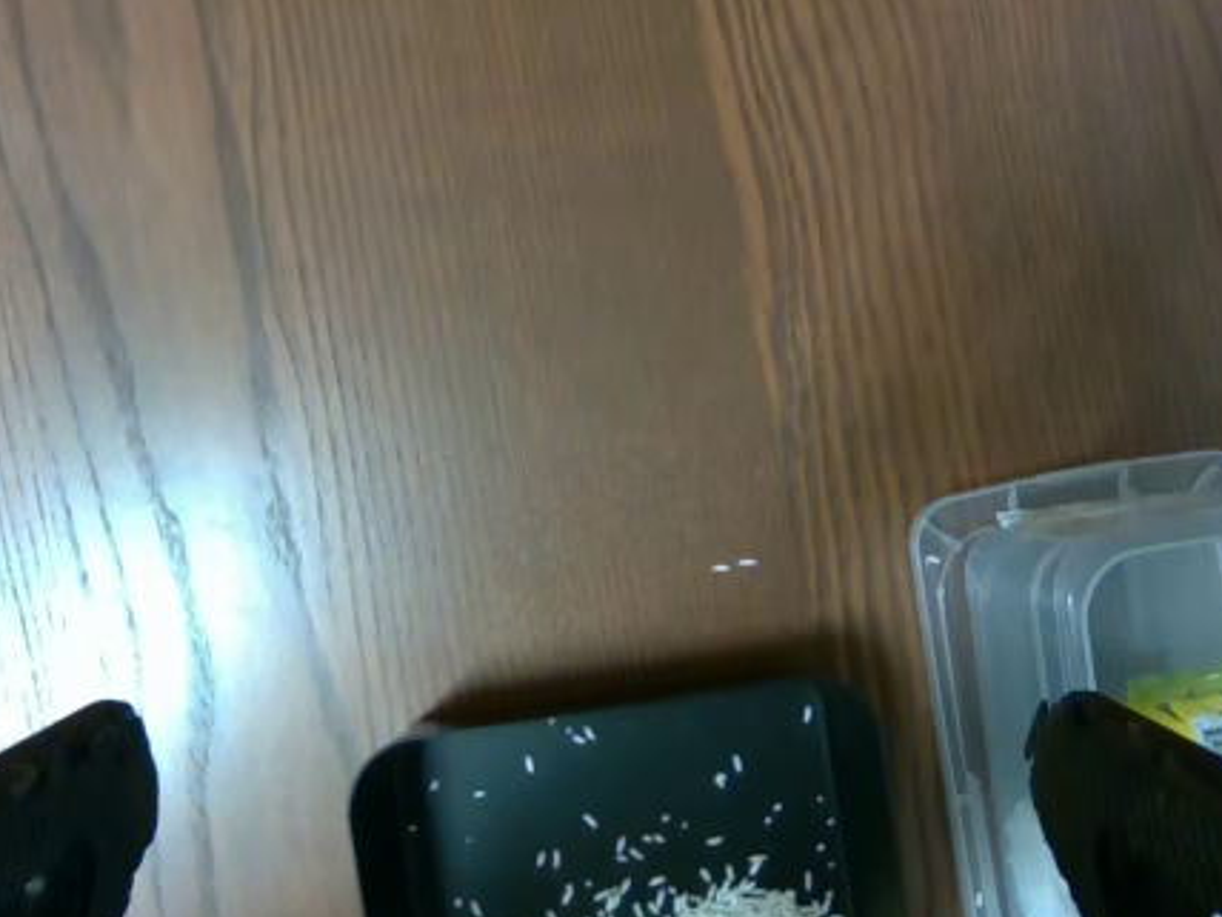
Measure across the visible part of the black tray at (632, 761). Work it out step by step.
Actual size ≈ 20.8 cm
Edges: (352, 805), (886, 805)
Size in the image = 886 - 352 = 534 px
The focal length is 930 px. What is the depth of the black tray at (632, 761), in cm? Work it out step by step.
Depth = focal length * actual size / size in the image = 930 * 20.8 / 534 = 36.2 cm
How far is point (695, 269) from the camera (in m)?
0.37
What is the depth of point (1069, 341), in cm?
37.2
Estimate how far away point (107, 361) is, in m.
0.36
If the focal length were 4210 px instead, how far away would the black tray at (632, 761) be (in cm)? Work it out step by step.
Depth = focal length * actual size / size in the image = 4210 * 20.8 / 534 = 164.0 cm
